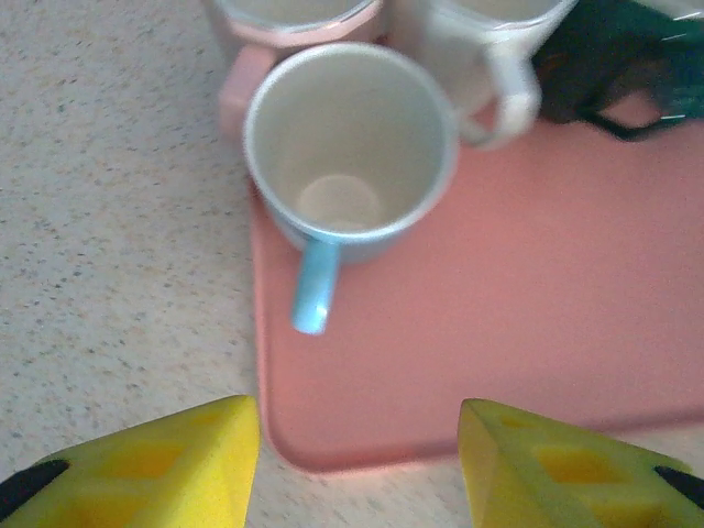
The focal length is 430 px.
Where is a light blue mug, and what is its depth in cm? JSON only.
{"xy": [321, 103], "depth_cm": 19.1}
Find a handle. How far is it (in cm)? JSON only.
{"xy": [316, 274], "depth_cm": 16.5}
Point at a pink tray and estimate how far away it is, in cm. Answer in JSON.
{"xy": [543, 294], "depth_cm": 26.5}
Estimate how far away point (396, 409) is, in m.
0.244
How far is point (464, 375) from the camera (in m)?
0.251
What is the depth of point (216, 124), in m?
0.276
